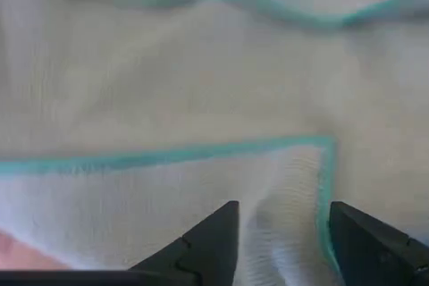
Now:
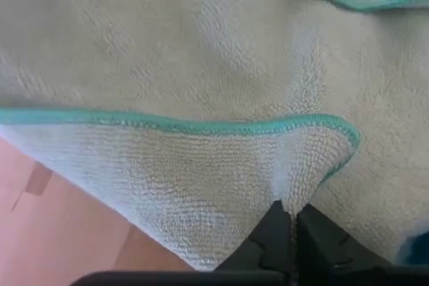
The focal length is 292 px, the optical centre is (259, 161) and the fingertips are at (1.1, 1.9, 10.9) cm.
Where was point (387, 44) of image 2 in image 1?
[354, 57]
